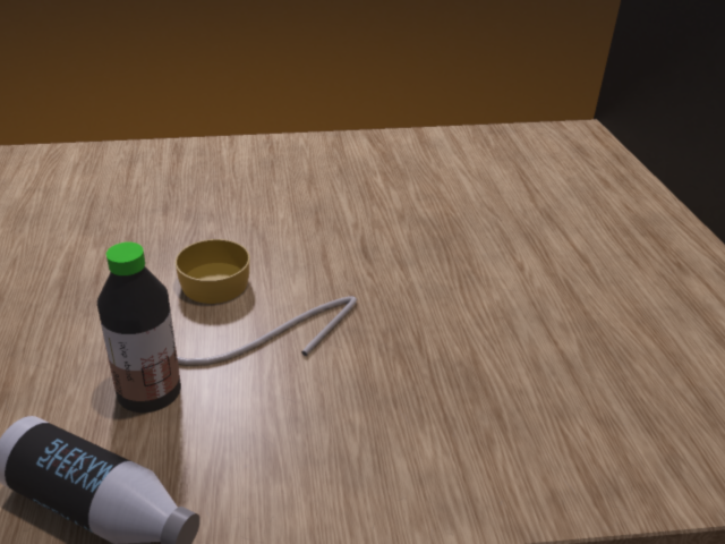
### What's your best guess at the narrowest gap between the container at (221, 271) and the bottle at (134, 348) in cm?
10

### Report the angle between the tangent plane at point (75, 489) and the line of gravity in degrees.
48

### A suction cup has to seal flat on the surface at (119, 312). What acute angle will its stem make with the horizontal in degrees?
29

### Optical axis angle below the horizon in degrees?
35

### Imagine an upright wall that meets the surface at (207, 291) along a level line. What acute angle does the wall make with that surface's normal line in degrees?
84

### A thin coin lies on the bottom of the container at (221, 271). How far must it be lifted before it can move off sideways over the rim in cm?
3

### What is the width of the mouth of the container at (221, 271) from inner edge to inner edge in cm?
8

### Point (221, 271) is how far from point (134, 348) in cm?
23

